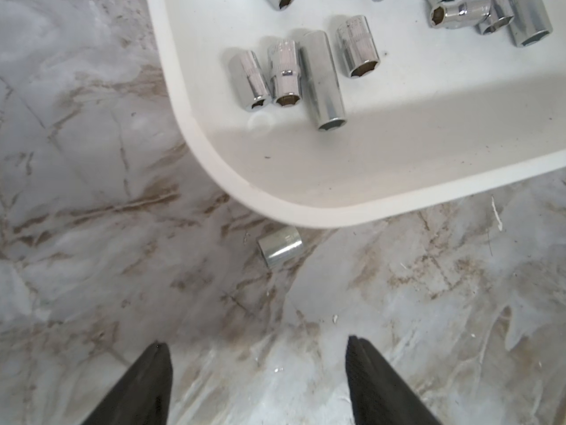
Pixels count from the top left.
[INFO] measured depth of the white shallow plastic storage box (cm): 17
[INFO] distance between the small chrome socket at [355, 37] and the white shallow plastic storage box at [470, 113] (cm): 8
